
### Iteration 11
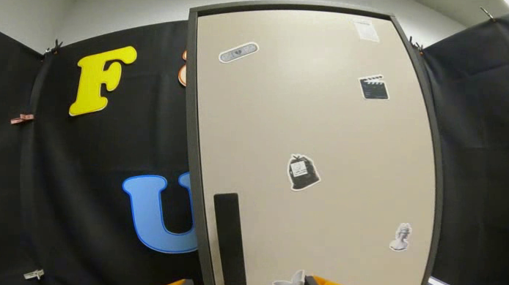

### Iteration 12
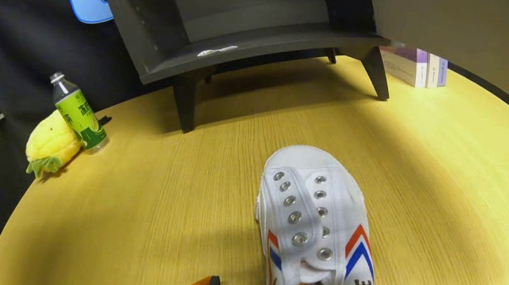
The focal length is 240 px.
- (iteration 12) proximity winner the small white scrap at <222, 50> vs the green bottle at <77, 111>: the small white scrap
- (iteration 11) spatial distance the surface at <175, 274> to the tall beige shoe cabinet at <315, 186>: 67.8 centimetres
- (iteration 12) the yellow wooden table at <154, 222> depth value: 24.3 centimetres
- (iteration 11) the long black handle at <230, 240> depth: 30.0 centimetres
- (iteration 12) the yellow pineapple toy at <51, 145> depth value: 41.2 centimetres
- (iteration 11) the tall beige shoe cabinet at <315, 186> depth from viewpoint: 30.8 centimetres
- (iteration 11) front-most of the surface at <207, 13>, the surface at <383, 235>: the surface at <383, 235>
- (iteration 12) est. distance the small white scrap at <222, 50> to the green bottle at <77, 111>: 33.0 centimetres
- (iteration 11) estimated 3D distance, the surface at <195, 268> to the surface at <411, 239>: 68.6 centimetres
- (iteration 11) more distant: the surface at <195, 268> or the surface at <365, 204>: the surface at <195, 268>
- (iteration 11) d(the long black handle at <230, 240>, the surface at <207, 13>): 43.4 centimetres
